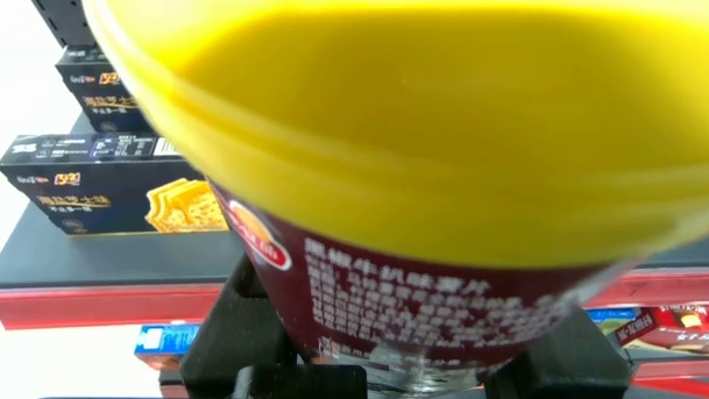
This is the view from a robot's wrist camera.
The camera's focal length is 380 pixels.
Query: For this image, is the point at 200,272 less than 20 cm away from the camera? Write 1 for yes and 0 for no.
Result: 0
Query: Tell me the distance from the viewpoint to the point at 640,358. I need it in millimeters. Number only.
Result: 716
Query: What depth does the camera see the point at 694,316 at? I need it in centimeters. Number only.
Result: 65.4
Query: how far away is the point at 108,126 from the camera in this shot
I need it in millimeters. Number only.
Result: 433
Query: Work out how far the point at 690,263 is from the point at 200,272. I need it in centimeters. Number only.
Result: 49.0
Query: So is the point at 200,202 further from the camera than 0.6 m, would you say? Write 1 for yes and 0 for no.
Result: 0
